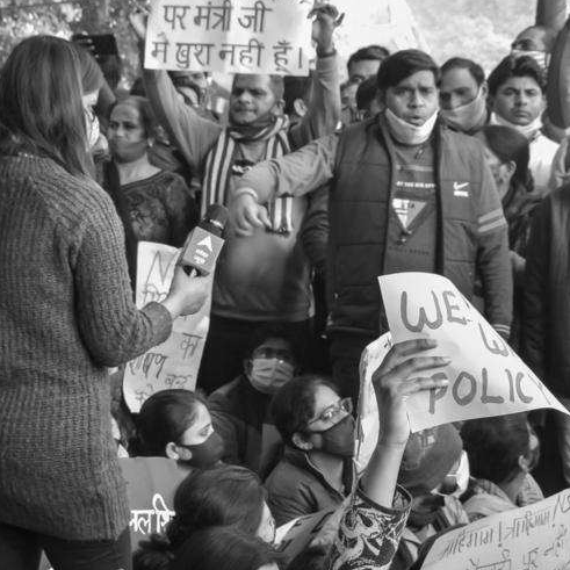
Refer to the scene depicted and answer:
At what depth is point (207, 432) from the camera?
537 centimetres

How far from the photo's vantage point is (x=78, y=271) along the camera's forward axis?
379cm

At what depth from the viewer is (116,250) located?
3.84 meters

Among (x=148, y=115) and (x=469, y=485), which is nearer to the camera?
(x=469, y=485)

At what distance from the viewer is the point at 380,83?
622 cm

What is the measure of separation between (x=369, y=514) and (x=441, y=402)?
0.32 m

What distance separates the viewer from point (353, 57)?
27.9 feet

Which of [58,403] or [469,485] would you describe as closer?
[58,403]

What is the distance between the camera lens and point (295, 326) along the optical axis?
6777 millimetres

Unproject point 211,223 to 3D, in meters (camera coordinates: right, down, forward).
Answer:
(-0.18, -0.15, 4.38)

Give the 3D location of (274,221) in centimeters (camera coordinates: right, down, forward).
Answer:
(-4, -24, 665)

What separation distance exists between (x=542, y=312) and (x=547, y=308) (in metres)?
0.03

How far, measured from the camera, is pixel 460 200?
6175mm

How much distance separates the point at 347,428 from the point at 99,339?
1.58 m

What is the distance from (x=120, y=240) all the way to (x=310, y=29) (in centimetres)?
329

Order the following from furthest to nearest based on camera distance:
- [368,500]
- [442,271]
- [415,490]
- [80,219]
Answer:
[442,271] → [415,490] → [80,219] → [368,500]

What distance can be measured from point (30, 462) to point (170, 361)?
2714 mm

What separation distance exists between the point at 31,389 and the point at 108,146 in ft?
10.8

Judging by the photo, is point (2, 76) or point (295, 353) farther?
point (295, 353)

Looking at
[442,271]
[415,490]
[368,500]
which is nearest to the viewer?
[368,500]

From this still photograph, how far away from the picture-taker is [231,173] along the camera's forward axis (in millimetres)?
6890

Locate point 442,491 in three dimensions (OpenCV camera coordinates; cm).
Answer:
(48, 62, 524)

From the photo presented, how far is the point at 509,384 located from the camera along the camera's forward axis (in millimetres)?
3152
